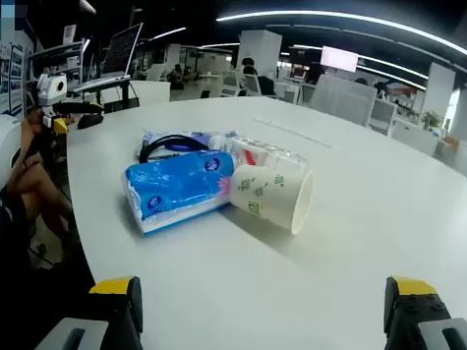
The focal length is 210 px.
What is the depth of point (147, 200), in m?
0.201
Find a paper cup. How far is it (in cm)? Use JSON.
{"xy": [271, 197], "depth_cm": 21.0}
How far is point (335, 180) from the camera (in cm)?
37.9
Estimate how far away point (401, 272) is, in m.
0.197
